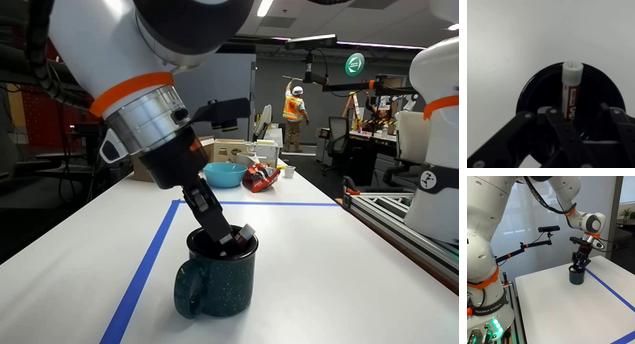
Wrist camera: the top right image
Which is closer to where the photo was taken from, the red-and-white marker at (571,93) or the spot at pixel (496,62)?
Checking the red-and-white marker at (571,93) against the spot at pixel (496,62), the one with less depth is the red-and-white marker at (571,93).
How far back from the lens is the spot at pixel (607,7)?
The z-distance from the camera to the spot at pixel (607,7) is 28.7 centimetres.
The spot at pixel (523,34) to the red-and-white marker at (571,93), how far?
In the real scene, the spot at pixel (523,34) and the red-and-white marker at (571,93) are separated by 14.4 centimetres, point to point.
Report the point-to-point distance between the spot at pixel (527,17) and the spot at pixel (494,47).
The spot at pixel (527,17) and the spot at pixel (494,47) are 7.2 centimetres apart.
depth of the spot at pixel (494,47) relative to the spot at pixel (612,115), how much more
In this image, the spot at pixel (494,47) is behind the spot at pixel (612,115) by roughly 13.8 centimetres.
Give the 3D distance separating the spot at pixel (607,7) and the spot at pixel (612,115).
The vector from the spot at pixel (607,7) to the spot at pixel (612,115) has a length of 22.7 centimetres.
